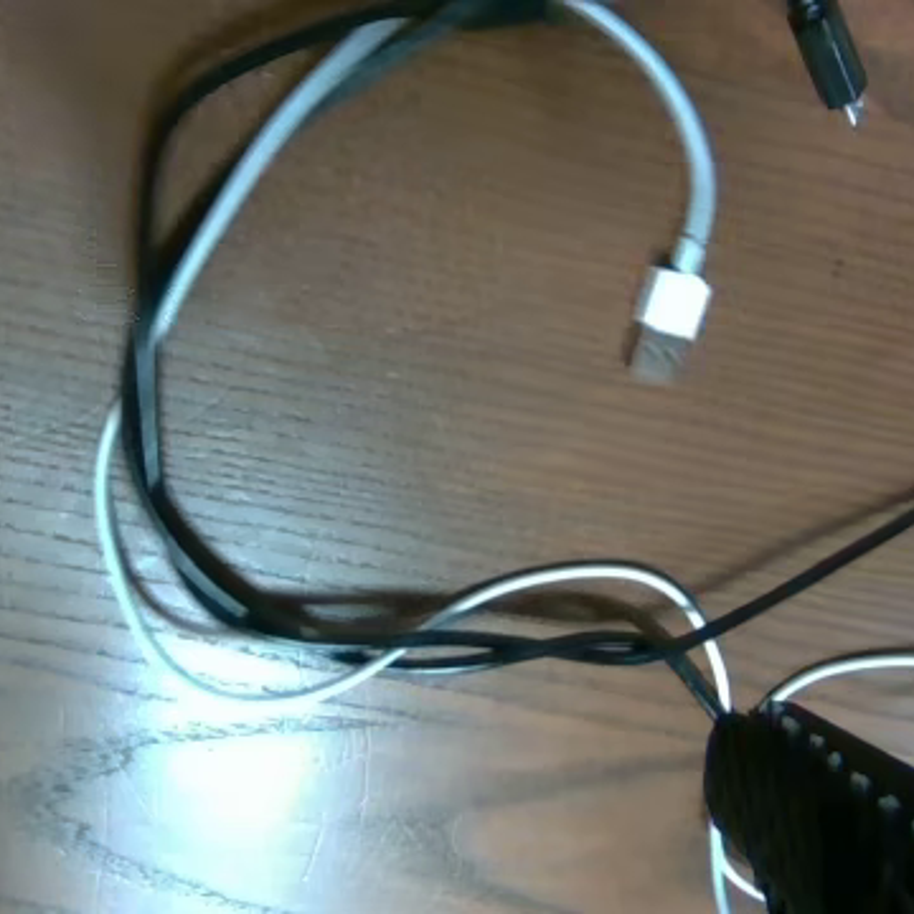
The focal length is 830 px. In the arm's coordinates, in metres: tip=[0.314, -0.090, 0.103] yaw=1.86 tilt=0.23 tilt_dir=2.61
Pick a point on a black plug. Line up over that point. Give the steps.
Black plug: at (834, 79)
Going straight down, the gripper lands at: (265, 459)
Offset right in the picture ~ 0.133 m
Offset up in the picture ~ 0.090 m
Picture right, in the arm's axes = (cos(yaw), sin(yaw)) = (cos(1.86), sin(1.86)) = (-0.285, 0.958)
Picture up, in the arm's axes = (-sin(yaw), cos(yaw)) = (-0.958, -0.285)
Move = offset right * picture right + offset up * picture up = 0.133 * (-0.285, 0.958) + 0.090 * (-0.958, -0.285) = (-0.124, 0.102) m
New position = tip + move = (0.314, -0.090) + (-0.124, 0.102) = (0.190, 0.012) m
Distance to move = sqrt((-0.124)**2 + 0.102**2) = 0.161 m
Lined up before the move (within 0.02 m)? 0.161 >= 0.02, so no
